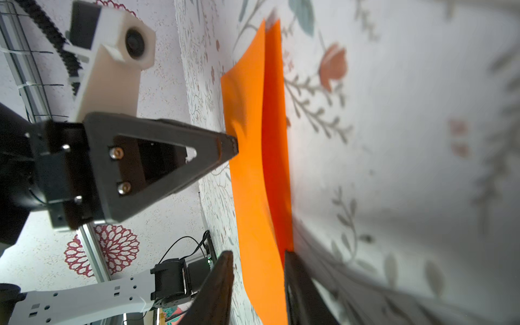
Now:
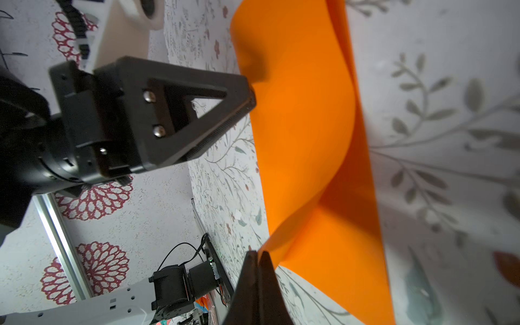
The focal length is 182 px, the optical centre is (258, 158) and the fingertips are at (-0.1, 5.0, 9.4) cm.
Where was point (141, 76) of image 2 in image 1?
[107, 134]
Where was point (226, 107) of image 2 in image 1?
[193, 168]
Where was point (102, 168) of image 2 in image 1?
[71, 222]
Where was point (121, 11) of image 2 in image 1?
[108, 56]
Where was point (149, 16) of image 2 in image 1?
[137, 58]
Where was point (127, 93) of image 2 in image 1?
[93, 151]
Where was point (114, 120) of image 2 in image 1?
[85, 173]
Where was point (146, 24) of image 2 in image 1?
[134, 65]
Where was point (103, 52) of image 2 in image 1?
[88, 98]
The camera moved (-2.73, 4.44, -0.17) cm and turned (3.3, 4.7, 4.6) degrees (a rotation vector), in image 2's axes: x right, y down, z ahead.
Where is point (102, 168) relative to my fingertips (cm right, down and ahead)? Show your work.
Match in image 1: (71, 222)
Lens distortion: small
Without the rotation = (71, 222) rotated by (-3.3, -4.7, -4.6) degrees = (39, 258)
Disparity in y = 258 - 168 = 90 px
Pixels from centre = 258 - 158 = 100 px
Depth = (focal length × move down - pixels from centre × move ahead) / disparity = (182 × 4.44 - 100 × (-0.17)) / 90 = (808.08 - (-17)) / 90 = 825.08 / 90 = 9.2 cm
Right of the camera = (x - centre x) × depth / focal length = (102 - 258) × 9.2 / 182 = -7.9 cm
Down from the camera = (y - centre y) × depth / focal length = (168 - 158) × 9.2 / 182 = 0.5 cm
From the fingertips = (right, down, depth) - fingertips = (-7.9, 0.5, 9.2) - (-0.1, 5.0, 9.4) = (-7.8, -4.5, -0.2) cm
Between the fingers? no
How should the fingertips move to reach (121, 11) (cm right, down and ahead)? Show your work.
Match in image 1: (108, 56)
Lens distortion: small
Without the rotation = (108, 56) rotated by (-3.3, -4.7, -4.6) degrees = (78, 76)
Disparity in y = 76 - 11 = 65 px
Pixels from centre = 76 - 158 = -82 px
Depth = (focal length × move down - pixels from centre × move ahead) / disparity = (182 × 4.44 - (-82) × (-0.17)) / 65 = (808.08 - 13.94) / 65 = 794.14 / 65 = 12.2 cm
Right of the camera ≈ -9.3 cm
Down from the camera ≈ -9.3 cm
From the fingertips = (right, down, depth) - fingertips = (-9.3, -9.3, 12.2) - (-0.1, 5.0, 9.4) = (-9.2, -14.3, 2.8) cm
Between the fingers? no
